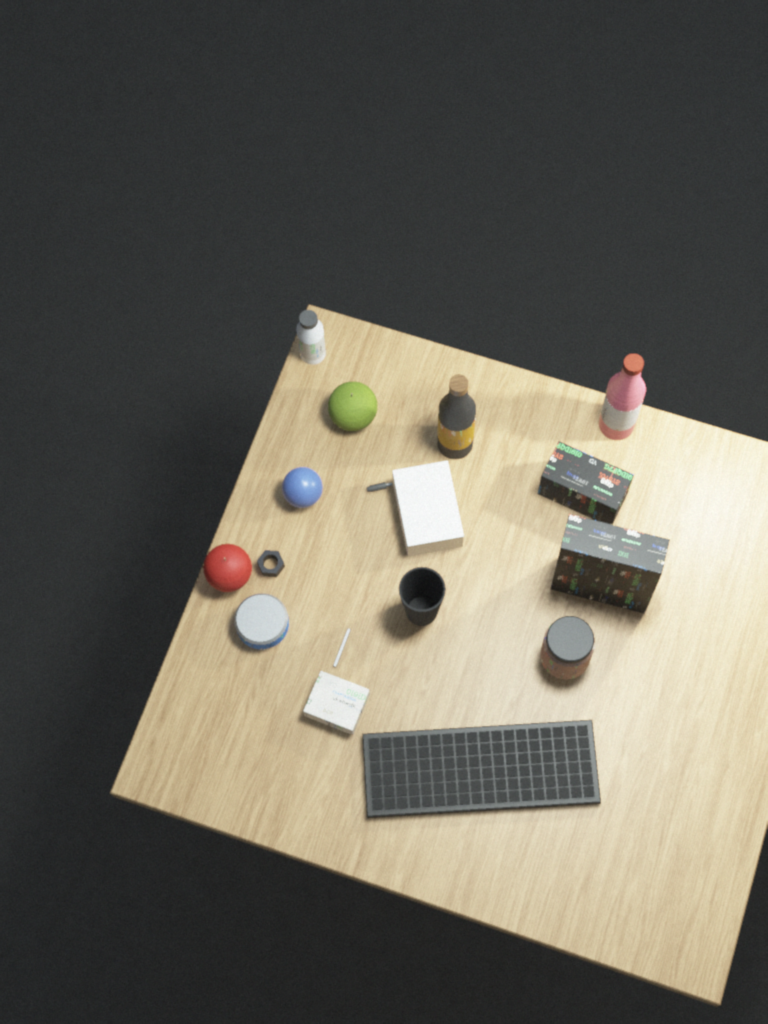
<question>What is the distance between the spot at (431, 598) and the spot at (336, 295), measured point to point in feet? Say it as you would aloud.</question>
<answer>Four feet.</answer>
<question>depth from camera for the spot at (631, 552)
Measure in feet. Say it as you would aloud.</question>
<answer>Eight feet.</answer>
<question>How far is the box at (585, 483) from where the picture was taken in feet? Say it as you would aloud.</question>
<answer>Nine feet.</answer>
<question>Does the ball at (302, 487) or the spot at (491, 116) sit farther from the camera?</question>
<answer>The spot at (491, 116).</answer>
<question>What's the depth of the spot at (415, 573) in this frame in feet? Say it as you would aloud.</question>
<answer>Eight feet.</answer>
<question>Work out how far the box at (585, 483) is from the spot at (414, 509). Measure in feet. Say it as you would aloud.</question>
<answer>One foot.</answer>
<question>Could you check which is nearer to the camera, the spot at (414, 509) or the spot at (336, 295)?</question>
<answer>The spot at (414, 509).</answer>
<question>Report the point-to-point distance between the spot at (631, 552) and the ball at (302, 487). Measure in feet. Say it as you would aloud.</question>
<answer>Two feet.</answer>
